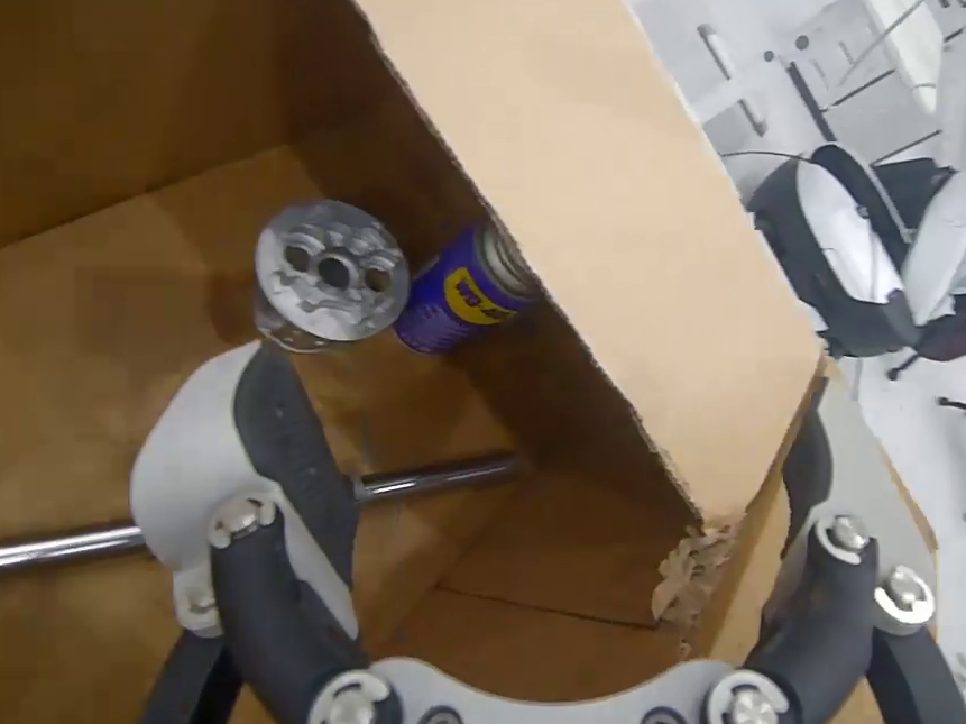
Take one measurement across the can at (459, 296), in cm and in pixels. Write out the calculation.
Physical span ≈ 3.9 cm
Edge pixels: (433, 259), (484, 330)
Span in pixels = √((484 − 433)² + (330 − 259)²) = 87 px
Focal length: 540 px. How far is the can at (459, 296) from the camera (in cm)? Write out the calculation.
Distance from the camera = focal length × physical span / span in pixels = 540 × 3.9 / 87 = 24.2 cm
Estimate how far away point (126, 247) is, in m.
0.213
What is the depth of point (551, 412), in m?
0.323
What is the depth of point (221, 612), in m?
0.072
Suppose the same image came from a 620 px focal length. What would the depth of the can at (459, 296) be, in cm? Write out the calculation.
Distance from the camera = focal length × physical span / span in pixels = 620 × 3.9 / 87 = 27.8 cm
